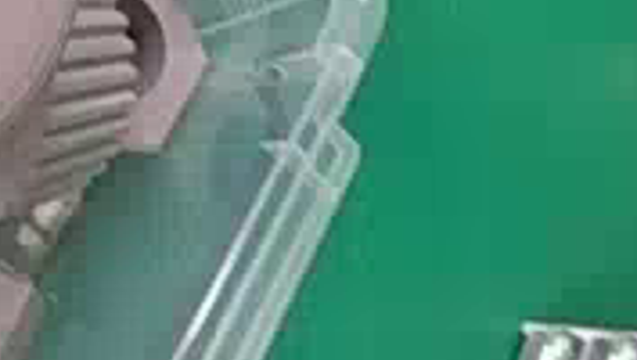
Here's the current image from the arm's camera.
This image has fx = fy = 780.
(1) Which is the more faraway one, the surface at (221, 271) or the surface at (52, 225)?
A. the surface at (221, 271)
B. the surface at (52, 225)
Solution: B.
(2) Which has more distance from the camera: the surface at (199, 221) or the surface at (397, 203)?
A. the surface at (199, 221)
B. the surface at (397, 203)
Solution: B.
(3) Length of the straight line joining the surface at (52, 225) and the surface at (239, 325)?
A. 64 millimeters
B. 137 millimeters
Solution: B.
